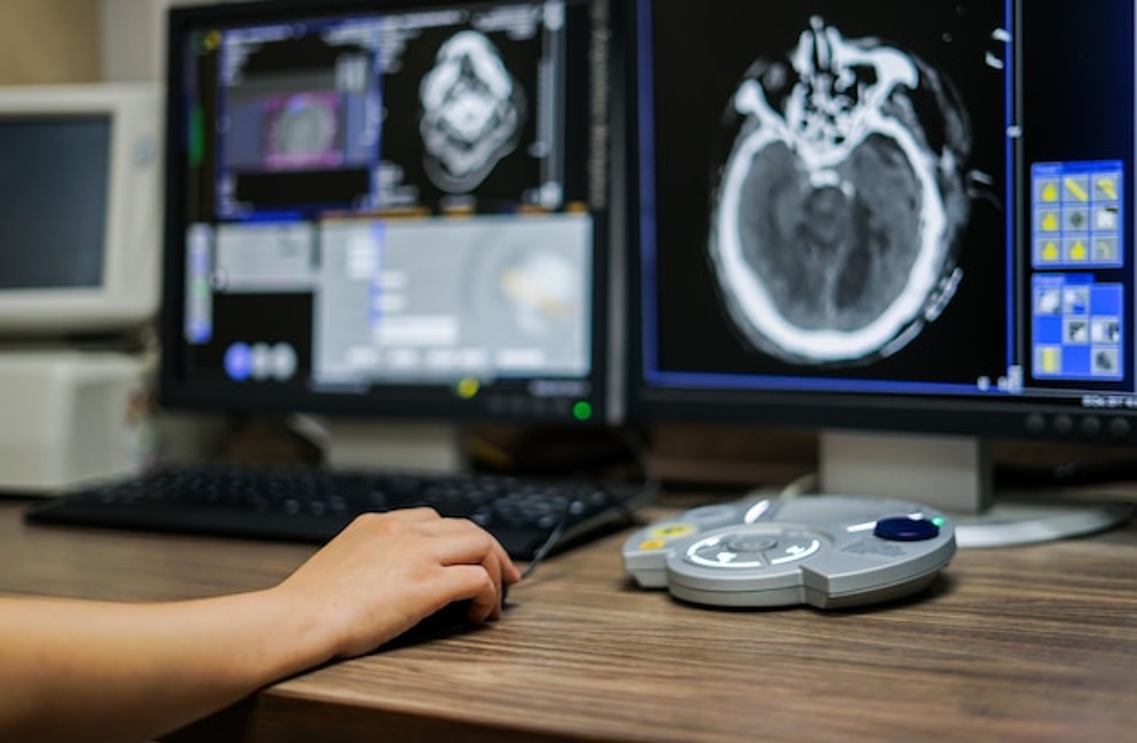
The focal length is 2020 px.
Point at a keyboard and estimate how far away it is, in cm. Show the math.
Pixel: (342, 504)
Edges: (37, 504), (636, 504)
Size in pixels = 636 - 37 = 599 px
True size ≈ 43.2 cm
Depth = focal length · true size / size in pixels = 2020 · 43.2 / 599 = 145.7 cm
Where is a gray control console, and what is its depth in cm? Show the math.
Pixel: (794, 551)
Edges: (623, 558), (954, 544)
Size in pixels = √((954 - 623)² + (558 - 544)²) = 331 px
True size ≈ 19.8 cm
Depth = focal length · true size / size in pixels = 2020 · 19.8 / 331 = 120.8 cm
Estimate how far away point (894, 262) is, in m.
1.387
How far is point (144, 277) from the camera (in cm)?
175.4
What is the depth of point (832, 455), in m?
1.454
